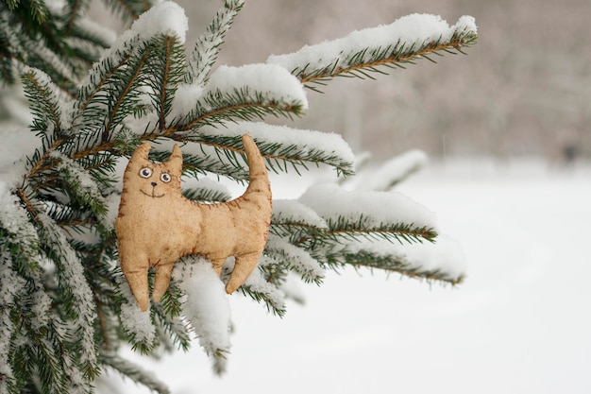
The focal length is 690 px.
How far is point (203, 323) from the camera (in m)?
0.538
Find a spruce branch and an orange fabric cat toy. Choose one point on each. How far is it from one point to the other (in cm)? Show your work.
Spruce branch: at (379, 52), depth ≈ 57.8 cm
Orange fabric cat toy: at (187, 222), depth ≈ 57.3 cm
Gap across the image ≈ 21.3 cm
Depth gap = 57.8 - 57.3 = 0.5 cm
Total distance = √(gap across the image² + depth gap²) = √(21.3² + 0.5²) = 21.3 cm
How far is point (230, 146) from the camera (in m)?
0.611
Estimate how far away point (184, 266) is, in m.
0.586
